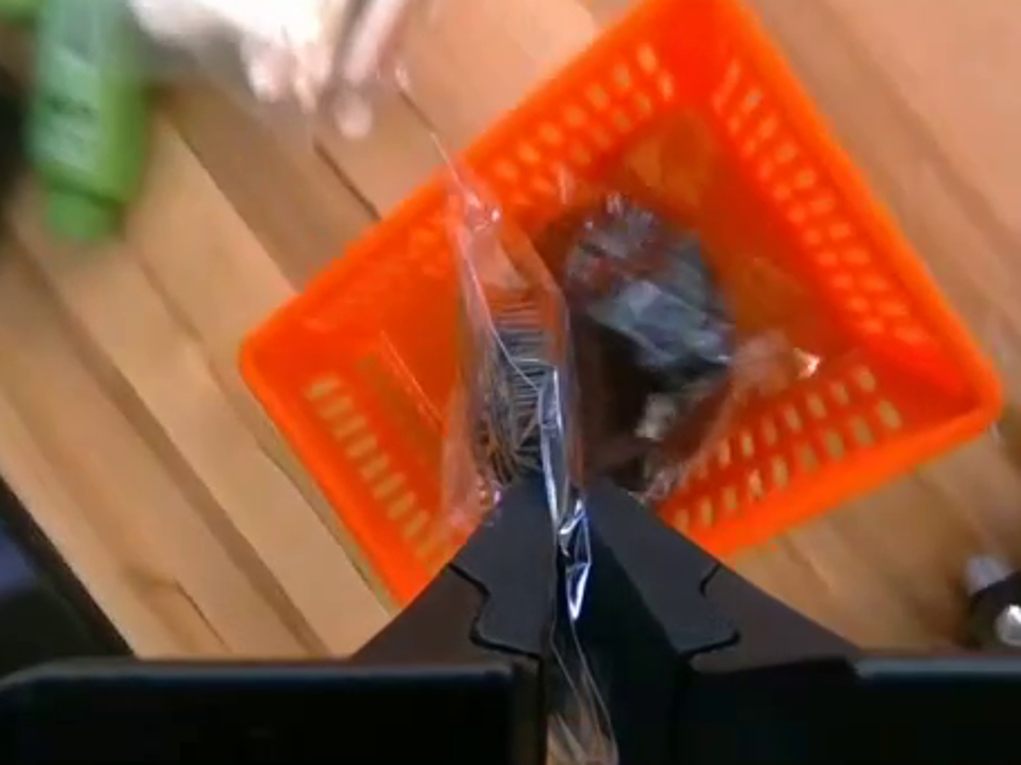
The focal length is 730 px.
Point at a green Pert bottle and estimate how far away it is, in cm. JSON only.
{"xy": [88, 106], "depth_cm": 23.2}
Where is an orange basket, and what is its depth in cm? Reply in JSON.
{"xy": [346, 360], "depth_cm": 21.0}
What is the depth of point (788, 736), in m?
0.042
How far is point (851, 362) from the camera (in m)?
0.185
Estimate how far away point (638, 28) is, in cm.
14.1
